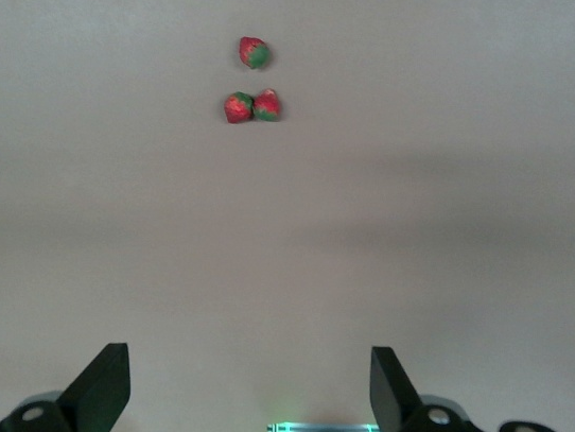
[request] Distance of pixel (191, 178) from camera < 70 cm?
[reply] yes
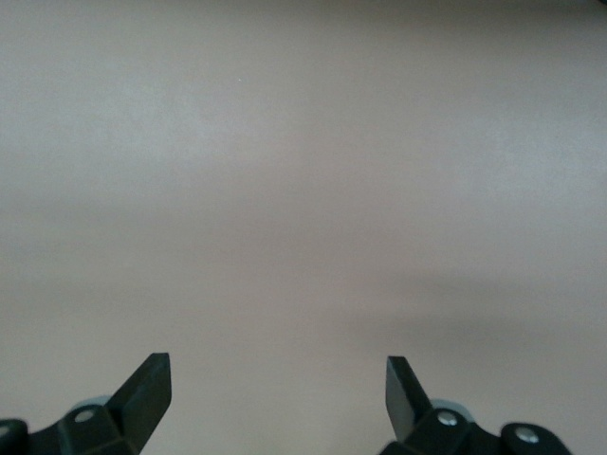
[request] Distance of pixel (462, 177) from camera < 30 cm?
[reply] no
